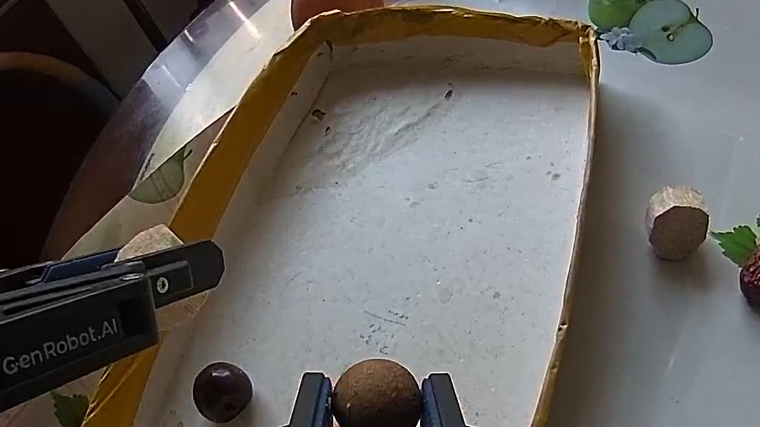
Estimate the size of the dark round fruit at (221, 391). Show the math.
Actual size: about 2.6 cm
Edges: (200, 370), (241, 411)
Size in the image = sqrt((241 - 200)^2 + (411 - 370)^2) = 58 px
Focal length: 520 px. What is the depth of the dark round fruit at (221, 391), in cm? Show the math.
Distance = focal length * actual size / size in the image = 520 * 2.6 / 58 = 23.3 cm
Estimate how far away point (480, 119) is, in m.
0.288
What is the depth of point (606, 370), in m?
0.197
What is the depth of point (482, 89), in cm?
29.9
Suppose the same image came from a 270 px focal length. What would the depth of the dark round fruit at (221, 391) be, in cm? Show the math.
Distance = focal length * actual size / size in the image = 270 * 2.6 / 58 = 12.1 cm
